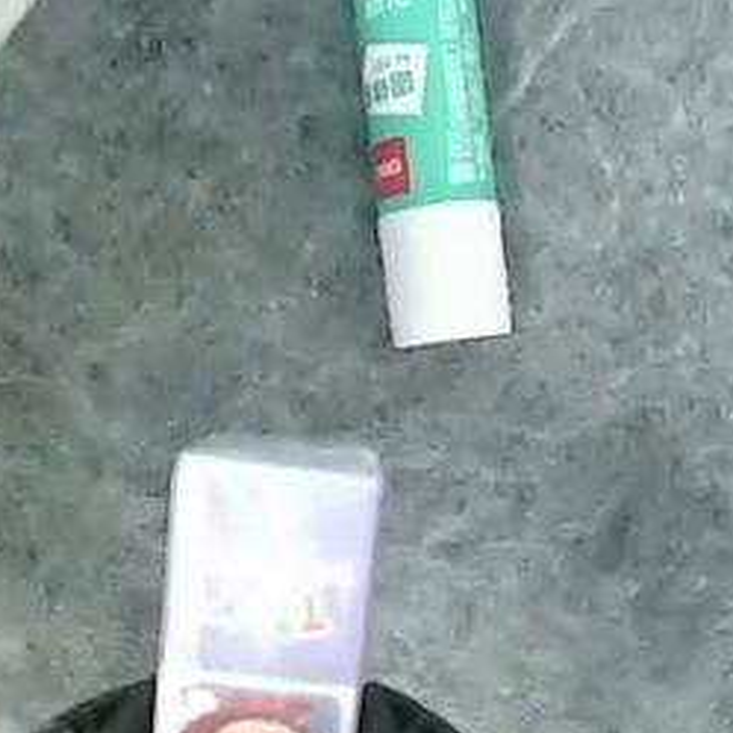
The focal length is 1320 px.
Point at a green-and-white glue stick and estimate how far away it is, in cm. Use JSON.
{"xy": [419, 83], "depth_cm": 21.6}
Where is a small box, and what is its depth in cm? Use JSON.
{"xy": [269, 663], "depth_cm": 11.7}
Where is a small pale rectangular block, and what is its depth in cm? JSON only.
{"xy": [275, 543], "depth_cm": 11.5}
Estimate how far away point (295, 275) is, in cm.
22.8
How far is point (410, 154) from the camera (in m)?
0.217
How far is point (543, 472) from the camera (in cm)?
23.4
